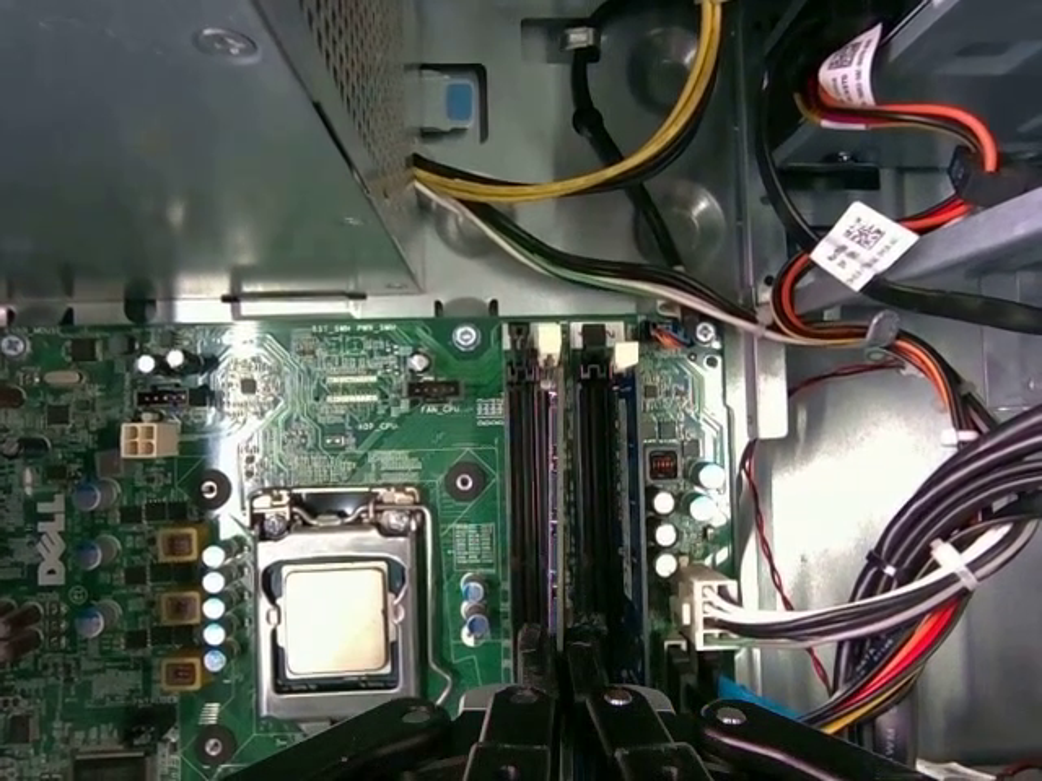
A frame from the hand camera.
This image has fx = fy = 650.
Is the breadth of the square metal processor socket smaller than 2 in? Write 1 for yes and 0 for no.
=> 1
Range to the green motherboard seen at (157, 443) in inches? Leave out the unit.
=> 7.0
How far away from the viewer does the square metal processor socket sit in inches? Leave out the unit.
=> 7.3
